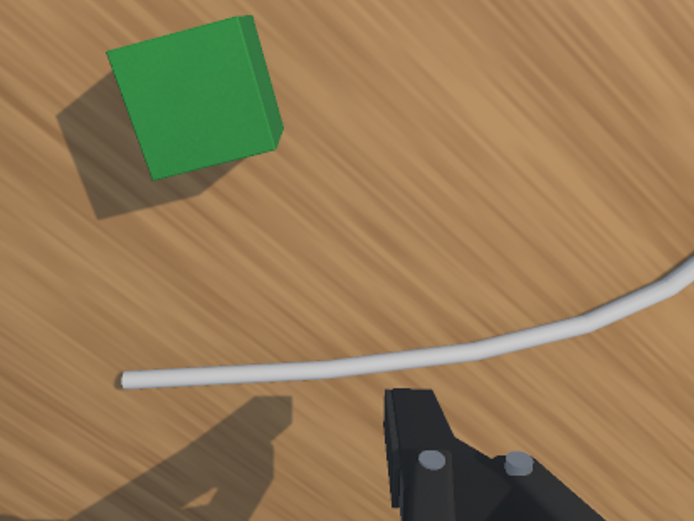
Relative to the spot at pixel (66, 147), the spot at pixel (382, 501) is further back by 4.5 centimeters.
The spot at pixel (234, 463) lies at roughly 19.1 centimeters from the camera.
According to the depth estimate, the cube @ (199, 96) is 12.3 centimeters from the camera.
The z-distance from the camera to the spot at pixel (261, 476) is 19.3 centimeters.
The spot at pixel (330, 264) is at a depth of 16.7 centimeters.
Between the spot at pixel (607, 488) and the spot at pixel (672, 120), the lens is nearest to the spot at pixel (672, 120).
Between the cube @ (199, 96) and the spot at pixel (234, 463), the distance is 11.7 centimeters.
